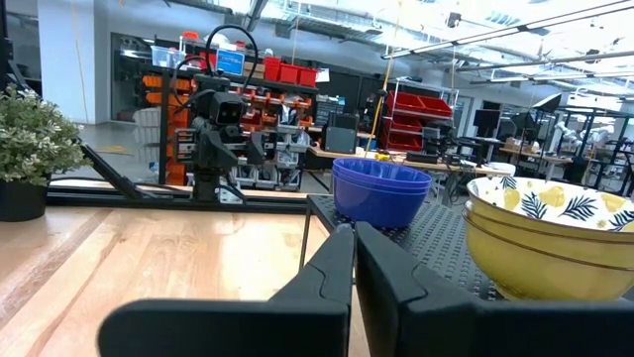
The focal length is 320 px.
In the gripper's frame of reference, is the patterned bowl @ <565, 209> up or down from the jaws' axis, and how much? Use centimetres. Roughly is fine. 6 cm down.
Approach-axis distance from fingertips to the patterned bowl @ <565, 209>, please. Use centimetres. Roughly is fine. ~14 cm.
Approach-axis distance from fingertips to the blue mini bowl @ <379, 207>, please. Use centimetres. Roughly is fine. ~22 cm.
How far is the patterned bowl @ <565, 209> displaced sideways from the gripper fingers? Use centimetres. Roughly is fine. 20 cm right.
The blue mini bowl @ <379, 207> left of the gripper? No.
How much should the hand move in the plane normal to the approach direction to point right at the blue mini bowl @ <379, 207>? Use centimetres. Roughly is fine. 5 cm right, 9 cm down.
